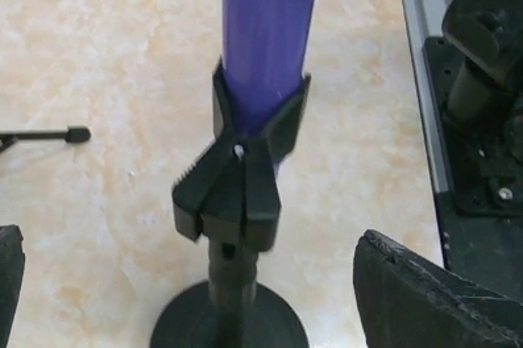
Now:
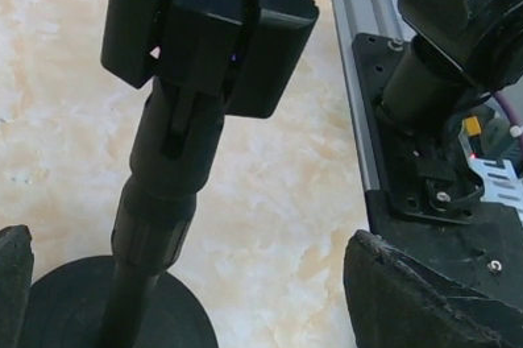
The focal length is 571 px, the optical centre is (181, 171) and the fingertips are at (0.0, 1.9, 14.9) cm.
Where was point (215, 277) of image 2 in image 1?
[304, 284]
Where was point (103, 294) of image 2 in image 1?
[217, 307]
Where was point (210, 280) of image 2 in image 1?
[300, 286]
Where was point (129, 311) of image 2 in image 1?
[233, 318]
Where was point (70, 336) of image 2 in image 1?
[197, 341]
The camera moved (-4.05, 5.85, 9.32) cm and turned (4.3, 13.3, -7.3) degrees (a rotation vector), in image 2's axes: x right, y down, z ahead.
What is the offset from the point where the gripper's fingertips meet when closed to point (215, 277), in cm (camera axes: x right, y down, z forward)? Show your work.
Match in image 1: (304, 284)
Lens distortion: small
Corrected for the turn = (304, 284) rotated by (-4.3, -13.3, 7.3) degrees = (153, 333)
Shift in x = 153 - 215 = -62 px
Pixels from centre = 153 - 181 = -28 px
Depth = (focal length * move right - pixels from centre * move ahead) / shift = (571 * (-4.05) - (-28) * 9.32) / (-62) = (-2312.55 - (-260.96)) / (-62) = -2051.59 / (-62) = 33.1 cm
Right of the camera = (x - centre x) * depth / focal length = (215 - 181) * 33.1 / 571 = 2.0 cm
Down from the camera = (y - centre y) * depth / focal length = (277 - 171) * 33.1 / 571 = 6.1 cm
From the fingertips = (right, down, depth) - fingertips = (2.0, 6.1, 33.1) - (0.0, 1.9, 14.9) = (2.0, 4.2, 18.2) cm
Between the fingers? no
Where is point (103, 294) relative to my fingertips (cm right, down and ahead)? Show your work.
Match in image 1: (217, 307)
Lens distortion: small
Corrected for the turn = (217, 307) rotated by (-4.3, -13.3, 7.3) degrees = (62, 351)
Shift in y = 351 - 294 = 57 px
Pixels from centre = 351 - 171 = 180 px
Depth = (focal length * move down - pixels from centre * move ahead) / shift = (571 * 5.85 - 180 * 9.32) / 57 = (3340.35 - 1677.6) / 57 = 1662.75 / 57 = 29.2 cm
Right of the camera = (x - centre x) * depth / focal length = (103 - 181) * 29.2 / 571 = -4.0 cm
Down from the camera = (y - centre y) * depth / focal length = (294 - 171) * 29.2 / 571 = 6.3 cm
From the fingertips = (right, down, depth) - fingertips = (-4.0, 6.3, 29.2) - (0.0, 1.9, 14.9) = (-4.0, 4.4, 14.3) cm
Between the fingers? no
